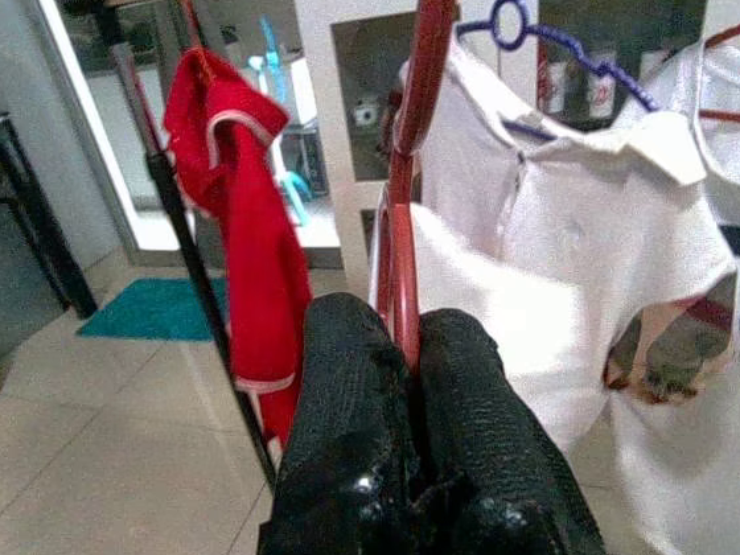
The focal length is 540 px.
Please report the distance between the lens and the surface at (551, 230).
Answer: 0.453 metres.
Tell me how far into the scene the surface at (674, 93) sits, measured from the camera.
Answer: 0.472 metres.
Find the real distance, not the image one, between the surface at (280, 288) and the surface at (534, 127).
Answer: 0.254 metres.
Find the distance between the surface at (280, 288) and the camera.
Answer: 0.445 metres.
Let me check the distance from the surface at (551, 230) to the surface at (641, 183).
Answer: 0.094 metres.
